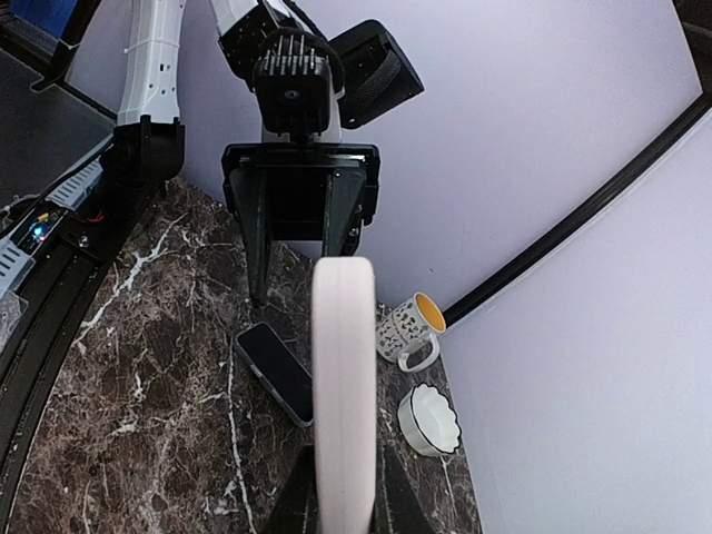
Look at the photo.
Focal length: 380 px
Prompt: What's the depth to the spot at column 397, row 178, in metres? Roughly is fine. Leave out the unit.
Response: 0.70

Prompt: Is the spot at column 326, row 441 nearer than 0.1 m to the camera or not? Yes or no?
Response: yes

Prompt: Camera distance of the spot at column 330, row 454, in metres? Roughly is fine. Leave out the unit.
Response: 0.07

